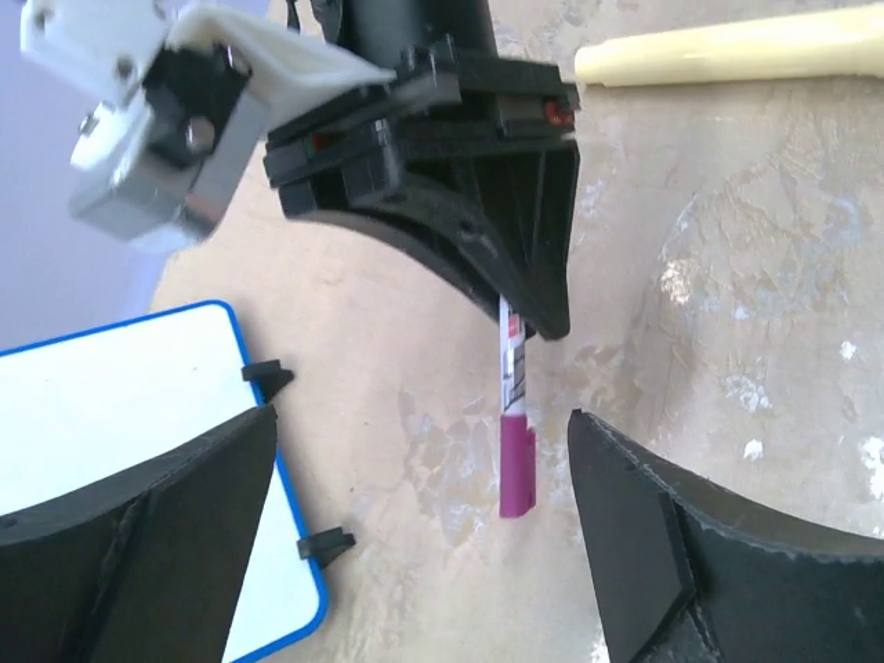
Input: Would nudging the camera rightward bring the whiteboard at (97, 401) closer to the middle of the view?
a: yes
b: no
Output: b: no
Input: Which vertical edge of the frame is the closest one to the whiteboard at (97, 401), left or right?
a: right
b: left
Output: b: left
